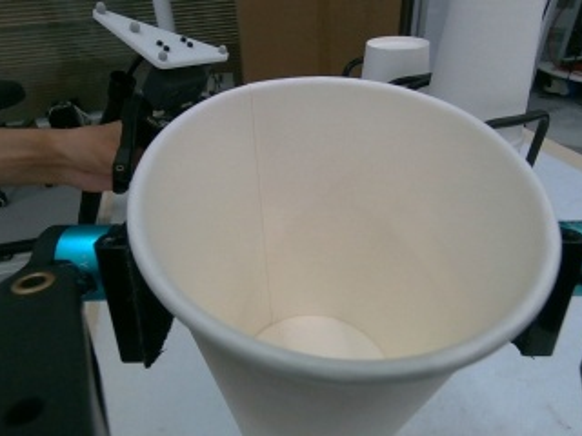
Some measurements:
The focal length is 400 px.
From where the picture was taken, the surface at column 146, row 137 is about 29 cm away.
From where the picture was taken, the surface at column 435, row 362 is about 5 cm away.
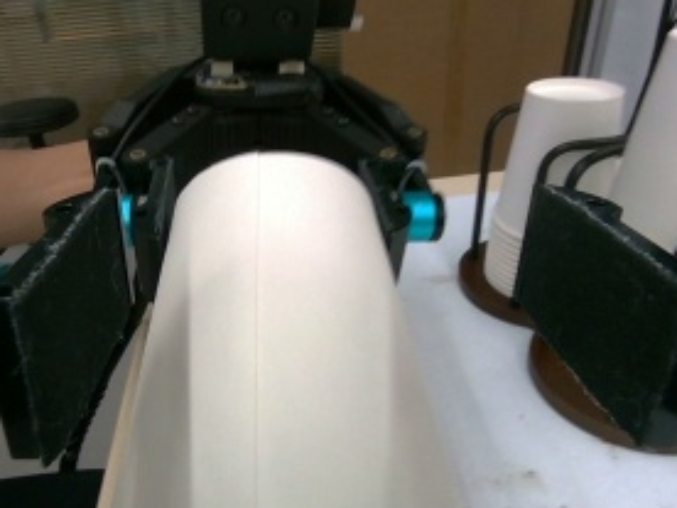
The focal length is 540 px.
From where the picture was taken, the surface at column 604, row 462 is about 29 cm away.
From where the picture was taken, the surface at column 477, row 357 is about 35 cm away.
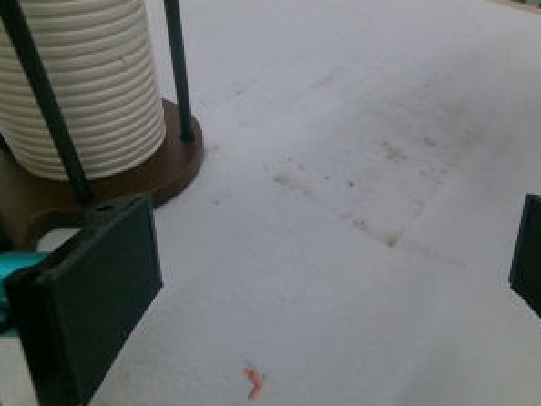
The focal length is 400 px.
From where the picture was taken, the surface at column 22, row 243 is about 17 cm away.
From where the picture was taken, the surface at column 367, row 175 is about 22 cm away.
